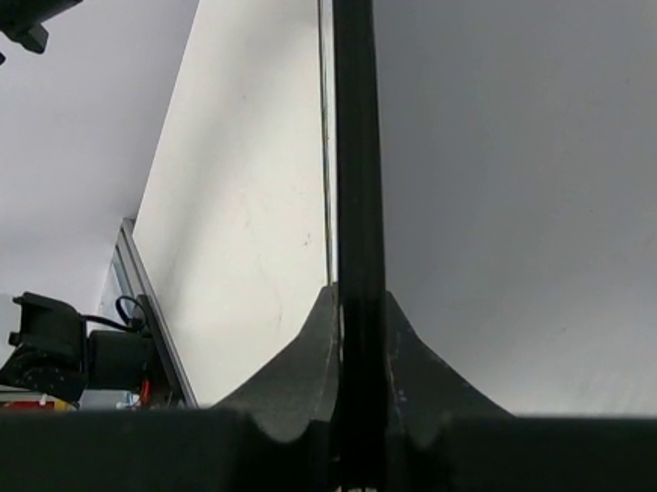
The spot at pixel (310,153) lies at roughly 43.4 cm from the camera.
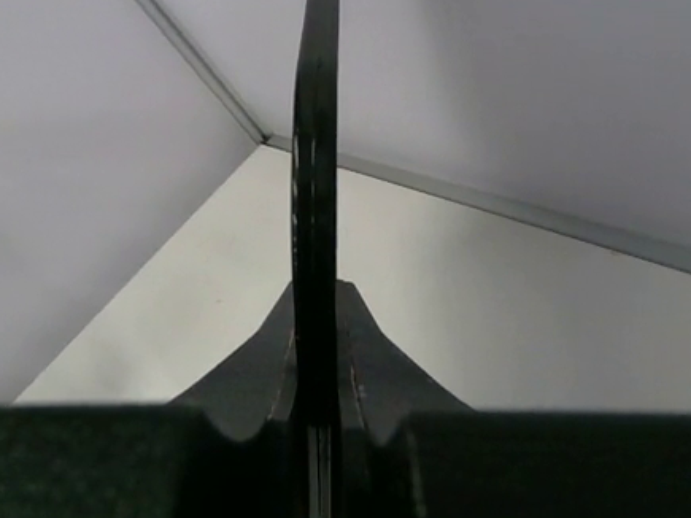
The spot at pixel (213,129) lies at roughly 109.0 cm from the camera.
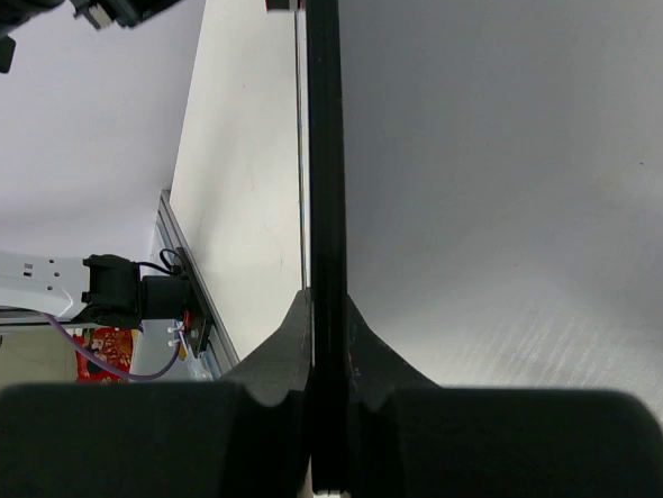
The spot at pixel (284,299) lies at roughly 39.8 cm from the camera.
